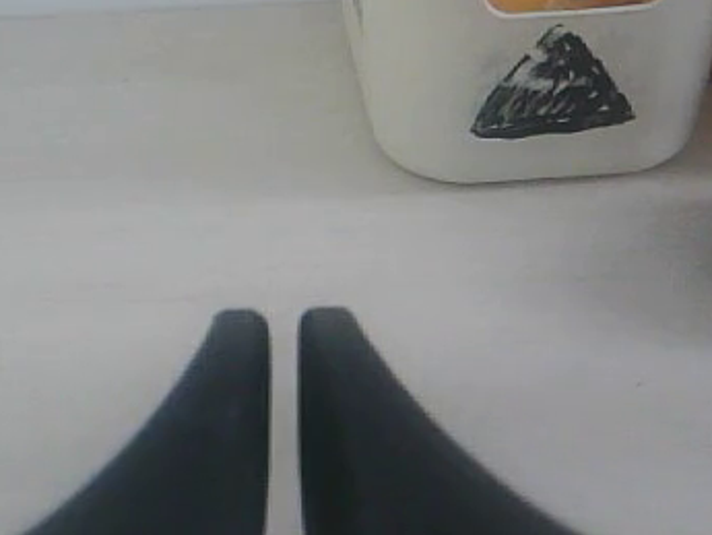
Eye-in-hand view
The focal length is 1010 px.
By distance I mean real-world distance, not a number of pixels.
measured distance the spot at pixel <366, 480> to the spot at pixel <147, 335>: 34 cm
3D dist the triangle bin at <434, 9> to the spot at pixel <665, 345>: 16 cm
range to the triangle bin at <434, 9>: 42 cm
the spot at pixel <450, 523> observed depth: 7 cm
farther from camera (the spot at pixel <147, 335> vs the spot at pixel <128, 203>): The spot at pixel <128, 203>
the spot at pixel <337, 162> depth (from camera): 51 cm
